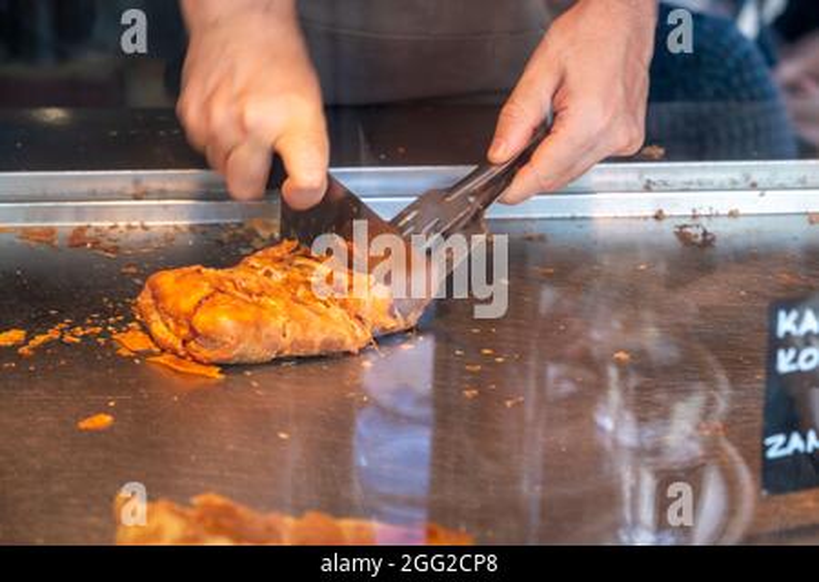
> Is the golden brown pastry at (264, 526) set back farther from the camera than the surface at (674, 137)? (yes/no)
No.
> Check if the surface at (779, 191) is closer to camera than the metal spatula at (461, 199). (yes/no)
No.
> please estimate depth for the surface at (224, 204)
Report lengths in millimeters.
1400 millimeters.
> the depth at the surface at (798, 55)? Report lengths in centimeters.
The surface at (798, 55) sits about 125.7 centimeters away.
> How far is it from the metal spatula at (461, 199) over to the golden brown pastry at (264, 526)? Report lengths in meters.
~0.328 meters
